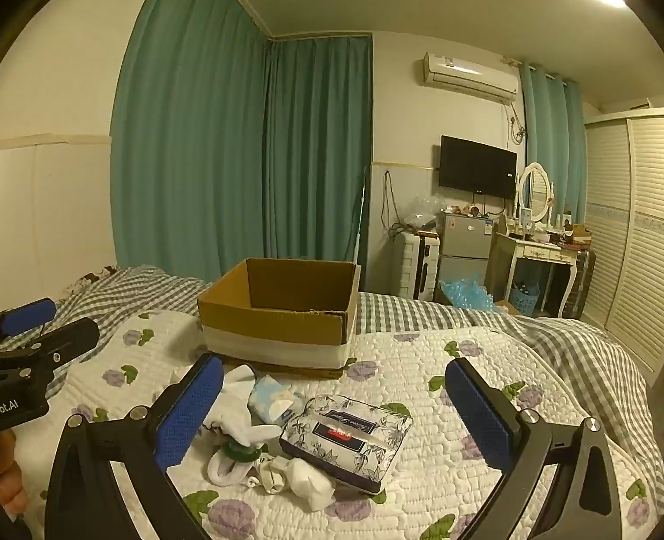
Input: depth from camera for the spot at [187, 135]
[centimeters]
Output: 111.1cm
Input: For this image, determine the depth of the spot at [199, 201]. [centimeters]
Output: 133.7cm
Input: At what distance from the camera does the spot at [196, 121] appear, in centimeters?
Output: 115.3cm
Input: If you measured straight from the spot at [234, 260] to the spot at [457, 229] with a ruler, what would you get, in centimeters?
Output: 160.4cm
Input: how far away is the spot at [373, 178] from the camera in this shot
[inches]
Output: 83.2in
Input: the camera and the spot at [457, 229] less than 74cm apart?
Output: no
